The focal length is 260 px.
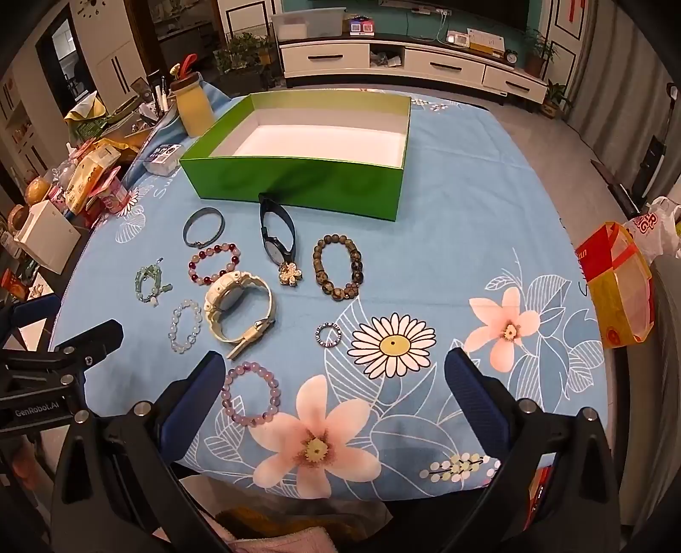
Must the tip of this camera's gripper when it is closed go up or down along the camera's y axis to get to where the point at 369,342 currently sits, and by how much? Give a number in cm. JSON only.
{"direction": "down", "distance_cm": 2.1}

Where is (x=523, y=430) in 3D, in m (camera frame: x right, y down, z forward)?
(0.054, 0.044, 0.051)

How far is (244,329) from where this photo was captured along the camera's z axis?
0.768 ft

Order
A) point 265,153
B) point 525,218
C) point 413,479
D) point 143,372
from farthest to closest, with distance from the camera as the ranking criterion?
1. point 265,153
2. point 525,218
3. point 143,372
4. point 413,479

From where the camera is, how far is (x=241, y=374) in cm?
21.2

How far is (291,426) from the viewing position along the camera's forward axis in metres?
0.189

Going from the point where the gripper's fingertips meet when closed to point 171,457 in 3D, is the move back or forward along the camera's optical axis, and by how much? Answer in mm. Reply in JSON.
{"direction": "back", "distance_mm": 75}

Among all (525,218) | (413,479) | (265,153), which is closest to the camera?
(413,479)

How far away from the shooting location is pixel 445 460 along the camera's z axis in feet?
0.539

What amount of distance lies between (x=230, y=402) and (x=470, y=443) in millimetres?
213

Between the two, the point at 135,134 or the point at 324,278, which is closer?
the point at 324,278

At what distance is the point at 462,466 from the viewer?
6.29 inches

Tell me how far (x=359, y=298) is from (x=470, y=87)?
81.44 inches

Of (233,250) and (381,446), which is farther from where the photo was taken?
(233,250)

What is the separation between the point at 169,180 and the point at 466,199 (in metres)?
0.475

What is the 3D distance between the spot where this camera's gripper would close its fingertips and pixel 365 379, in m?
0.095

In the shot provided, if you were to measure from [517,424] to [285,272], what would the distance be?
0.225 meters

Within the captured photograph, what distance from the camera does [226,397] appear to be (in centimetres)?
20.2

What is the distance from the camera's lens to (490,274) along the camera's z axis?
248 mm

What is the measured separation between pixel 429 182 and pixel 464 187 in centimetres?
5.1

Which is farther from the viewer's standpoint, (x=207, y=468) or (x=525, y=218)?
(x=525, y=218)

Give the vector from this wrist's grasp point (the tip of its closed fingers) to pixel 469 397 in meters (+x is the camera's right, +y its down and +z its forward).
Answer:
(0.048, 0.009, -0.048)

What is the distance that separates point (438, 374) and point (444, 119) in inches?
18.24

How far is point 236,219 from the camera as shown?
12.02 inches

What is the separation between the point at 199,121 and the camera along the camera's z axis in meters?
0.418

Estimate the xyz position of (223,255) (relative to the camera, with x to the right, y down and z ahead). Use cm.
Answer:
(-12.9, -2.4, 27.9)

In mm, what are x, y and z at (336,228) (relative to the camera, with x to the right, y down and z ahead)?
(-1, -54, 287)
